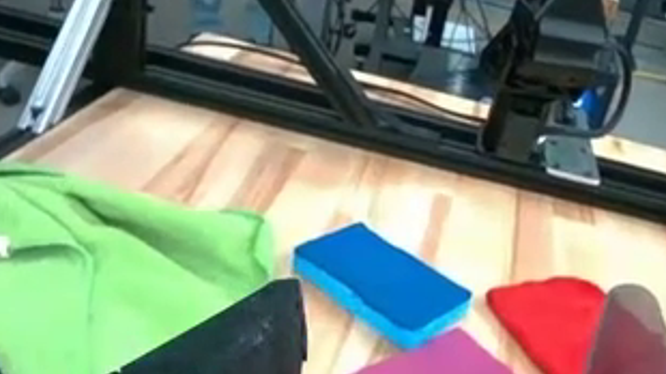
Based on this photo, what's the distance between point column 420, row 56 and point column 196, row 46? Use millimetres. Answer: 2167 mm
Find the distance between point column 48, row 203 and the camera. Use millimetres. Answer: 437 mm
Depth of point column 196, row 46 from the viewer? Use millimetres. Answer: 778 mm
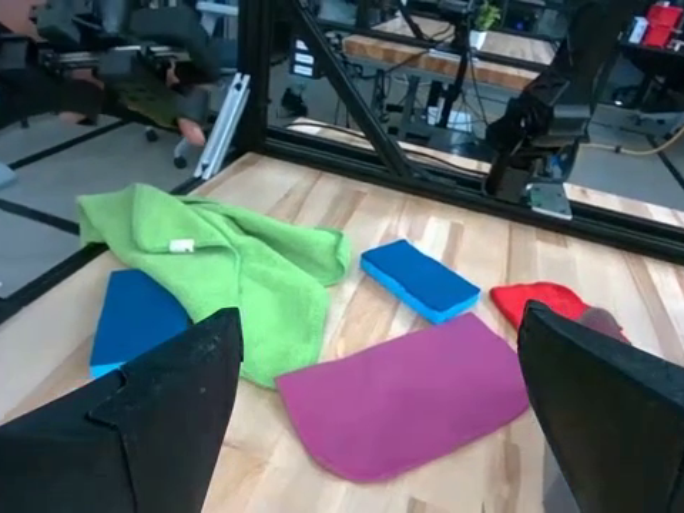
Based on this photo, what's the distance between point column 128, row 418 and point column 415, row 127? Use millimetres. Answer: 2948 mm
Find the distance between point column 64, row 280 and the camera. Use millimetres. Answer: 395 mm
Depth of point column 495, row 305 from the viewer? Use millimetres. Answer: 448 mm
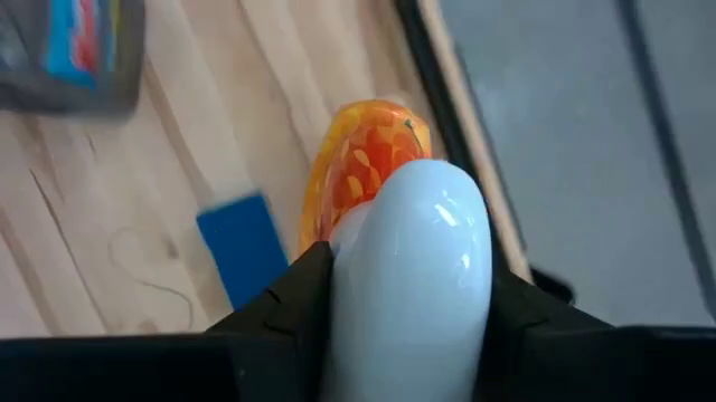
Based on this photo, what's the distance between point column 397, row 268 and point column 243, row 163? Use millimetres. Answer: 298 mm
Find the distance between point column 257, row 68 and the camera. Use millimetres. Answer: 342 mm
Depth of point column 289, row 84 from the viewer? Use millimetres. Answer: 346 mm
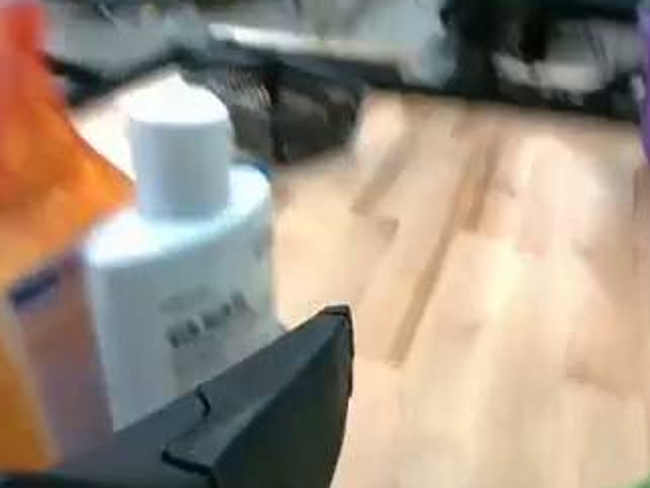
Based on this photo, what's the distance between point column 108, row 19 and point column 316, row 205? Use millimetres. Answer: 4320 mm
Find the distance between point column 391, row 414 and the camera. Use millimetres. Answer: 334 mm
Depth of point column 235, row 308 from the viewer? Use millimetres. Answer: 188 mm
